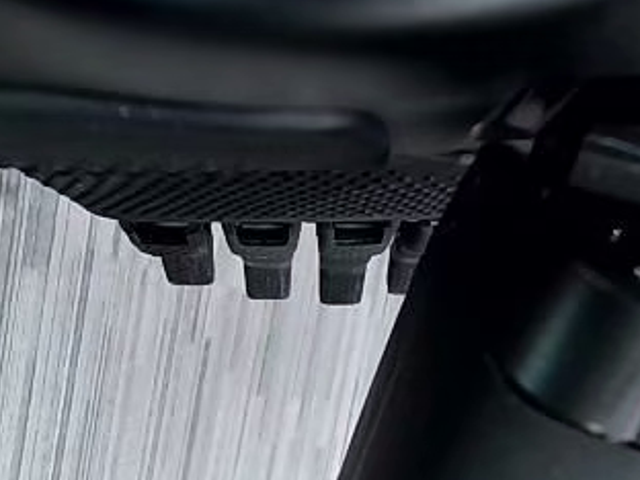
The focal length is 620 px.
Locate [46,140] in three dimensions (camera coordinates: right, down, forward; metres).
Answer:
(-0.026, -0.009, 0.062)

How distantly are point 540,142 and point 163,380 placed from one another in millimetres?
930

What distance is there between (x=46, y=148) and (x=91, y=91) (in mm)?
12

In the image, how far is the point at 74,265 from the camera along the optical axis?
2.608 feet

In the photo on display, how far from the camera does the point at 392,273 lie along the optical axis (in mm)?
168

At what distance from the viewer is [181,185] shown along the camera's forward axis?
0.278ft

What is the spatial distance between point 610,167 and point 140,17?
1.65 inches

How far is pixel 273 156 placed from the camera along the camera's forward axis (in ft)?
0.213

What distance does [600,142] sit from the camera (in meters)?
0.059

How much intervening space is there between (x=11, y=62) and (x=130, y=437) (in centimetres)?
92.4

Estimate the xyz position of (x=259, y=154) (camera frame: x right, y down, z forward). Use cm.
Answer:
(-0.6, -0.8, 6.4)

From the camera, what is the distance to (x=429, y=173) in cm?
8.2

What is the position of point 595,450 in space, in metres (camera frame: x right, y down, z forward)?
(0.024, 0.019, 0.053)

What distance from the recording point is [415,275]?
0.069m

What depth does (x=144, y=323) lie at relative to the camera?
2.922ft

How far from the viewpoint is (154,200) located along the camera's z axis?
0.097 m

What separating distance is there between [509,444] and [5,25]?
5.4cm

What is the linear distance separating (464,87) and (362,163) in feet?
0.050
